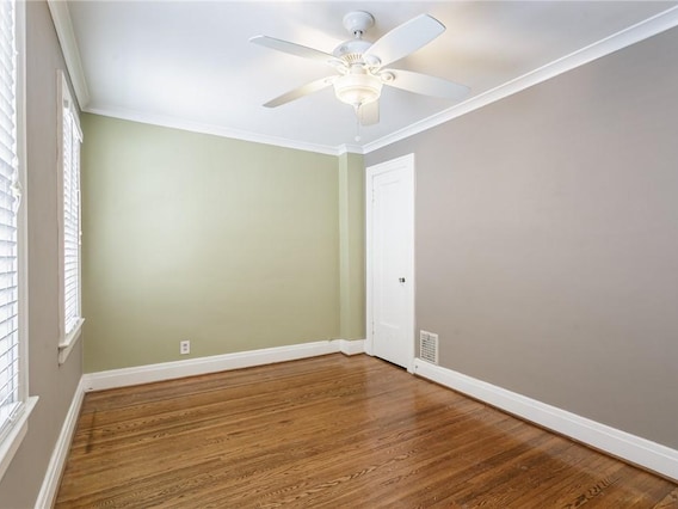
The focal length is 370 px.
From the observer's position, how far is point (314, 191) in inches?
169

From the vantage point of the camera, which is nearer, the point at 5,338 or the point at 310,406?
the point at 5,338

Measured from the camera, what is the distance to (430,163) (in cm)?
348

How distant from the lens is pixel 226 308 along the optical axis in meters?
3.79

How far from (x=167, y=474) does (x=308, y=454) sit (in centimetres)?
78

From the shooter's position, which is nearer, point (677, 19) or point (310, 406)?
point (677, 19)

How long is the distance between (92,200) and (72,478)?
84.3 inches

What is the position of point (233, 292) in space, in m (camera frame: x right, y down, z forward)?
(-1.08, 0.39, 3.83)

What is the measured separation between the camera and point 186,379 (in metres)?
3.55

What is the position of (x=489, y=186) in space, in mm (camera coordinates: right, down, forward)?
(1209, -539, 2929)

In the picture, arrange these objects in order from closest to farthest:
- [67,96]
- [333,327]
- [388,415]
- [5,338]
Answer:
1. [5,338]
2. [67,96]
3. [388,415]
4. [333,327]

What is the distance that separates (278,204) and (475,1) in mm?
2722

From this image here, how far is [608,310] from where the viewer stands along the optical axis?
219 cm

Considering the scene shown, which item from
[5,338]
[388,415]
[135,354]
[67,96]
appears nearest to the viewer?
[5,338]

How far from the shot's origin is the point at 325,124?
360 cm

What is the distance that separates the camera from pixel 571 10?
1.88 m

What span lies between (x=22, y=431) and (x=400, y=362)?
3.13 metres

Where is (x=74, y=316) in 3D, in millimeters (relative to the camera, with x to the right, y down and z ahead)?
(-1925, 449, 2770)

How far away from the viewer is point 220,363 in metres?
3.75

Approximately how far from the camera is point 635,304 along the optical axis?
6.81 feet

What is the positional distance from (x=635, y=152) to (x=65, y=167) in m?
3.38

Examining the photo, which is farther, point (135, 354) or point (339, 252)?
point (339, 252)

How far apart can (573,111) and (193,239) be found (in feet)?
10.8
